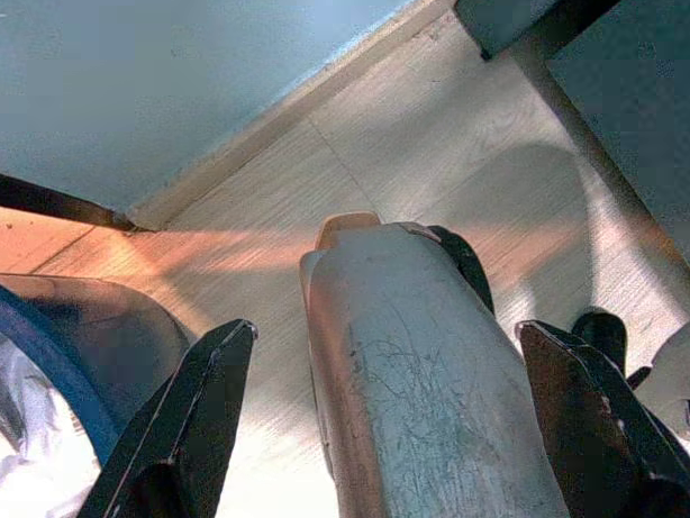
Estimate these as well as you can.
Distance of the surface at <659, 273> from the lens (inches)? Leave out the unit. 23.4
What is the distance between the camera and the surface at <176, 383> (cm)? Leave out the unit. 8.2
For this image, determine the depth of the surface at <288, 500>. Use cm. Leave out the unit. 55.8
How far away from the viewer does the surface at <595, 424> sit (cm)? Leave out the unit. 7.9
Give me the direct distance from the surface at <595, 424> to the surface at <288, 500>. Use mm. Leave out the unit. 558
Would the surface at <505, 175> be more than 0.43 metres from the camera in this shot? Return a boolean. true
